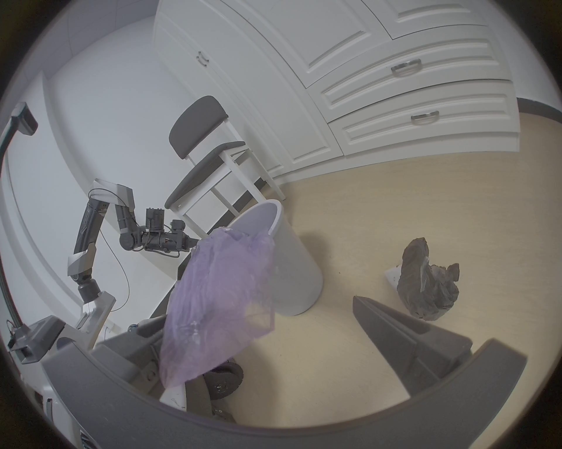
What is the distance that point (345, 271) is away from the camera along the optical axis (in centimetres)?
36.8

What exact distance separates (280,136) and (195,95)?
832 mm

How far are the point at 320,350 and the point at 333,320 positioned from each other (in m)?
0.073

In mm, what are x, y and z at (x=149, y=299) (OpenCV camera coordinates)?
(-902, 506, 763)

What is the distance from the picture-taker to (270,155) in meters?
1.008

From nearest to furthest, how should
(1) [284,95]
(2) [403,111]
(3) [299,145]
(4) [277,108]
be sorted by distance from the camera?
1. (2) [403,111]
2. (1) [284,95]
3. (4) [277,108]
4. (3) [299,145]

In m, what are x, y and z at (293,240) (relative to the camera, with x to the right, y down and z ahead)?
(0.023, 0.030, 0.294)

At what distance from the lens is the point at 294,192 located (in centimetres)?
95.5

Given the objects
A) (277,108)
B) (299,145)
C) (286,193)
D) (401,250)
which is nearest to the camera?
(401,250)

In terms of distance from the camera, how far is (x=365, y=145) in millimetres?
579

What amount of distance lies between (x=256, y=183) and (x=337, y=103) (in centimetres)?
111.2

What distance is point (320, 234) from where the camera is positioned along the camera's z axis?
0.532 metres

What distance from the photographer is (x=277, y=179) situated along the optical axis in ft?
3.979

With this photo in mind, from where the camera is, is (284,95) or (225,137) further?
(225,137)

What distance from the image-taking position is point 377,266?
32.0 cm

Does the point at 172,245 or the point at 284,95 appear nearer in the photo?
the point at 172,245

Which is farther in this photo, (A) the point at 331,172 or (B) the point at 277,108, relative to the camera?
(A) the point at 331,172

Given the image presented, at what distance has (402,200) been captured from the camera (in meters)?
0.394

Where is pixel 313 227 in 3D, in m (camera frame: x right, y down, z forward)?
(0.125, 0.009, 0.589)

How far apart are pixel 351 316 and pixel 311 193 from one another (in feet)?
2.108

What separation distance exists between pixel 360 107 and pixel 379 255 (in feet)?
1.808

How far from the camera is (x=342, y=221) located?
50.7 cm

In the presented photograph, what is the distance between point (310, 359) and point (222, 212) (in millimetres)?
1300
